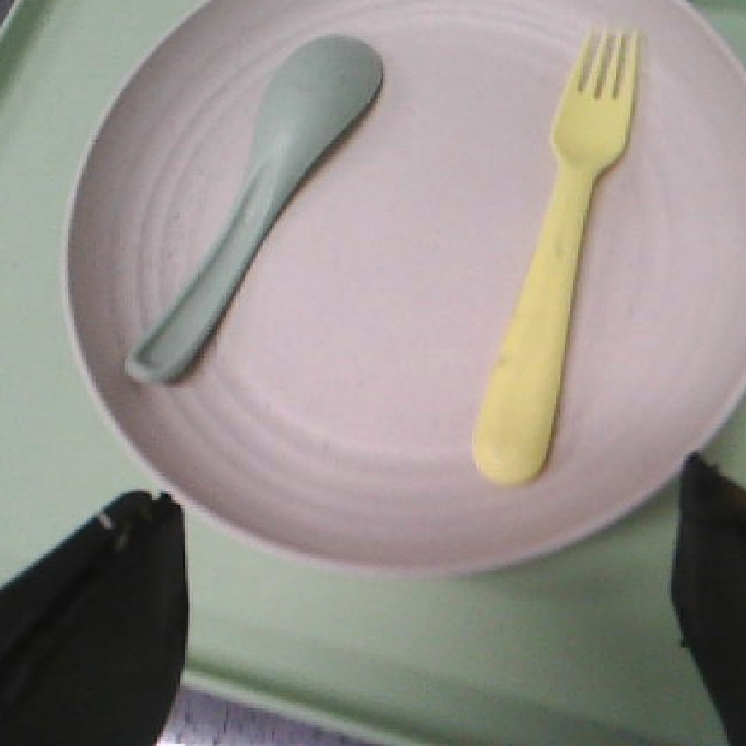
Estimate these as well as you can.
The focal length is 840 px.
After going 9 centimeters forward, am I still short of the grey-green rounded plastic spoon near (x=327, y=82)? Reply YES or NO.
YES
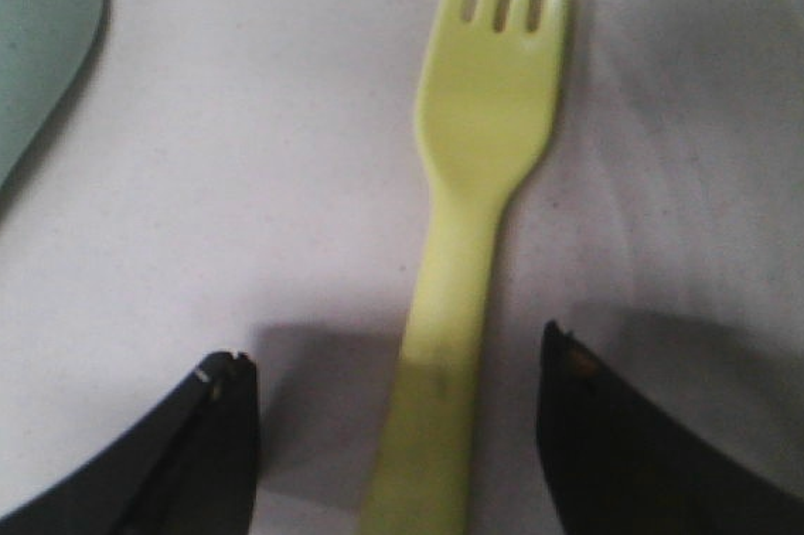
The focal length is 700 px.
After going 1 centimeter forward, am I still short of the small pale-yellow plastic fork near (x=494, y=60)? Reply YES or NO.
YES
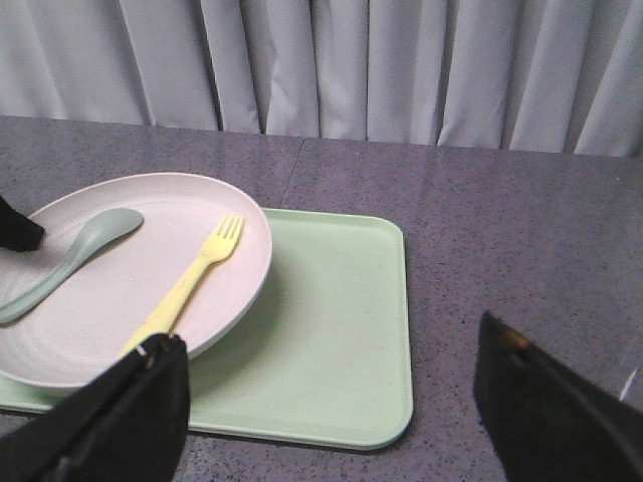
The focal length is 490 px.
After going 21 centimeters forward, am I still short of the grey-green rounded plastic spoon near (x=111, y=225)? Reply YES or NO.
YES
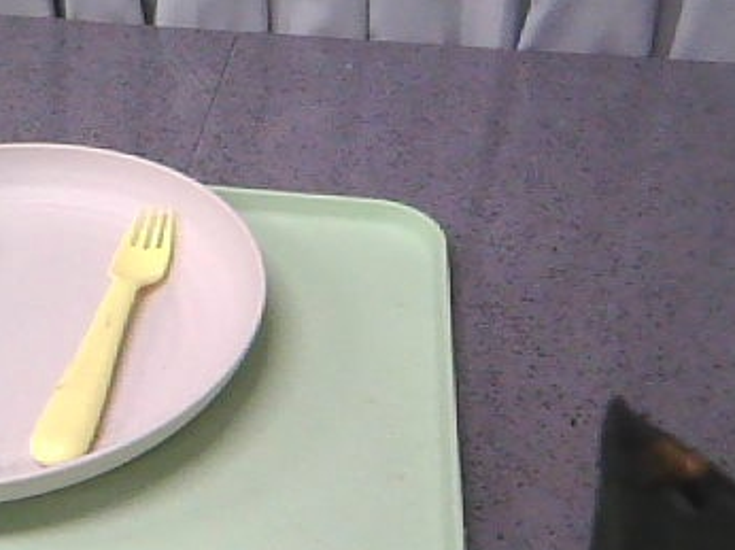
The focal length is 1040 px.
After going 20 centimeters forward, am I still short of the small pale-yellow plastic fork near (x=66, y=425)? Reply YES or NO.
YES
